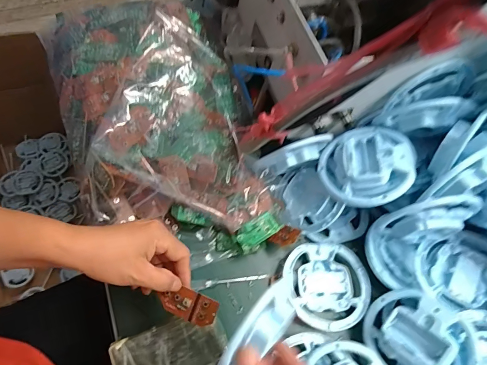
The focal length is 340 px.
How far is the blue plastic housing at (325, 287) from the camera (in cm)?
42.2
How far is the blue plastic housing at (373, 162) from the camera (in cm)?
39.9
